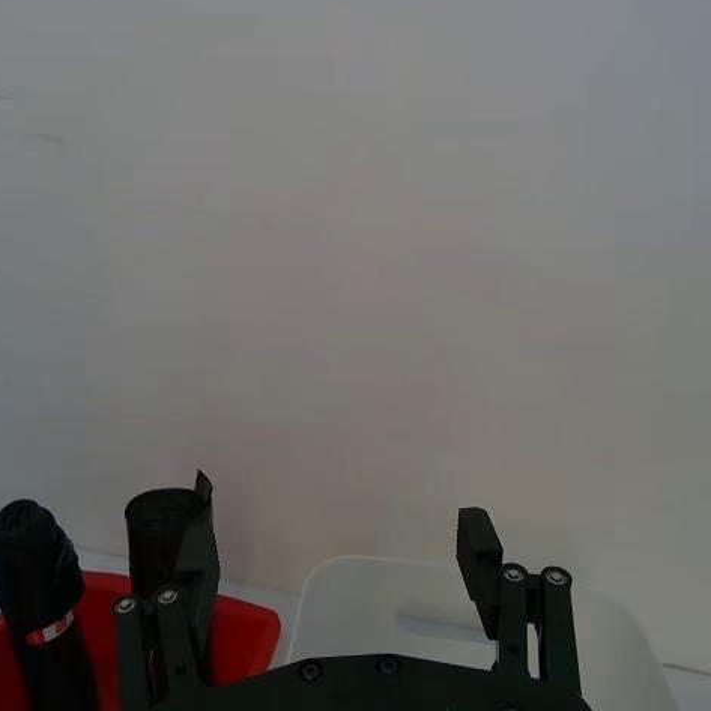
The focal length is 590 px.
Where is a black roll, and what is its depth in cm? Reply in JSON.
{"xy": [30, 556], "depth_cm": 32.0}
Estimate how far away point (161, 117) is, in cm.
36.8
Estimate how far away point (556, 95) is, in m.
0.318
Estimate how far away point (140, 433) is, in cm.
46.7
